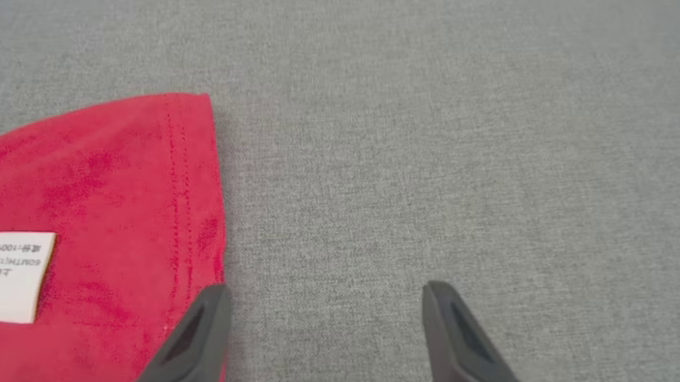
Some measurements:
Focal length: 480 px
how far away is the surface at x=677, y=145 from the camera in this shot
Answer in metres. Estimated at 0.204 m.
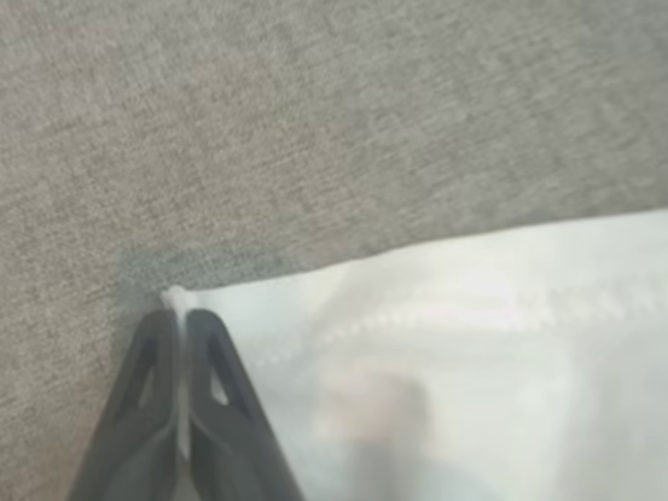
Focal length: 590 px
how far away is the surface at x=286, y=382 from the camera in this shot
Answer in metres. Estimated at 0.100 m.
